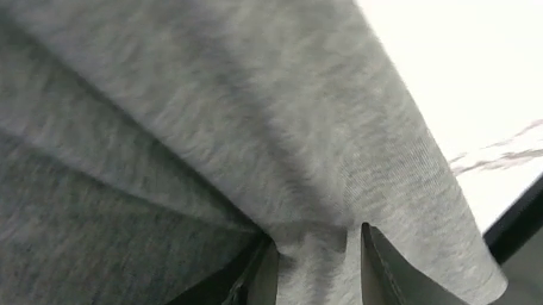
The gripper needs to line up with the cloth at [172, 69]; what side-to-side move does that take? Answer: 2.9 cm to the left
